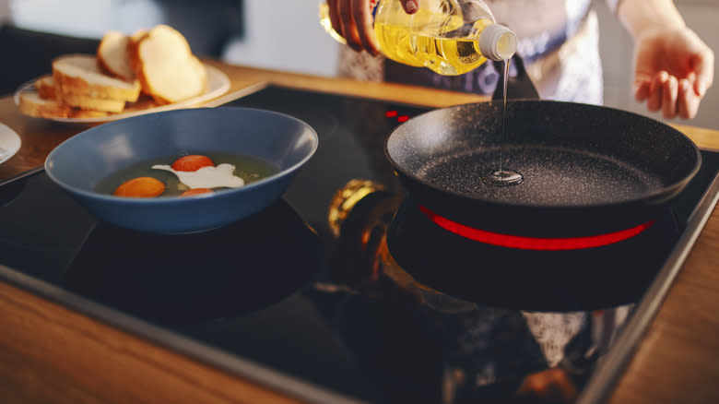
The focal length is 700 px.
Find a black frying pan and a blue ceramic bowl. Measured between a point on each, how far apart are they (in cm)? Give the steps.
Black frying pan: pixel (551, 166), depth ≈ 59.5 cm
Blue ceramic bowl: pixel (180, 141), depth ≈ 63.3 cm
Difference in the image plane ≈ 32.6 cm
Depth difference = 63.3 - 59.5 = 3.8 cm
Distance = √(difference in the image plane² + depth difference²) = √(32.6² + 3.8²) = 32.8 cm
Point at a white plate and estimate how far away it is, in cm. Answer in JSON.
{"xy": [208, 94], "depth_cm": 83.5}
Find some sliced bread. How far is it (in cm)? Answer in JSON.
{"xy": [90, 79], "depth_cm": 78.7}
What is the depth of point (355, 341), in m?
0.428
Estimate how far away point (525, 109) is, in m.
0.642
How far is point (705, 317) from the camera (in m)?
0.441
